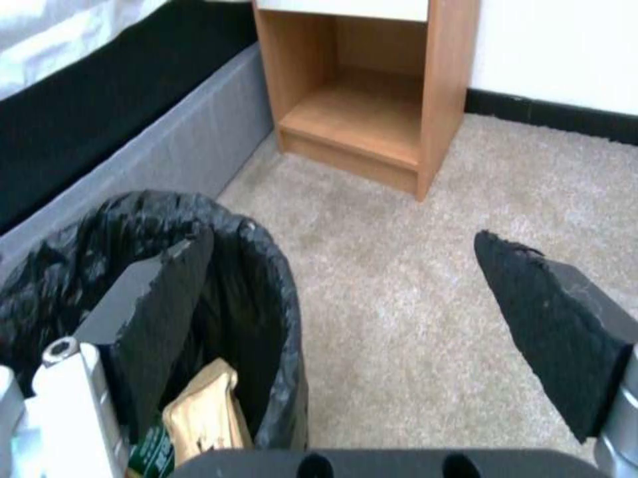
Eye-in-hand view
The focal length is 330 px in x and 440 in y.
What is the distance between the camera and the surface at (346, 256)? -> 0.628 metres
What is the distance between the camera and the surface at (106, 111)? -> 0.563 metres
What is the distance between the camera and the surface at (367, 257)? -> 0.622 metres
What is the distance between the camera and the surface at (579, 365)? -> 0.078 metres
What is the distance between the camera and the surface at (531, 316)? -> 0.094 metres
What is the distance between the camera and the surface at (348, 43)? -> 0.945 metres
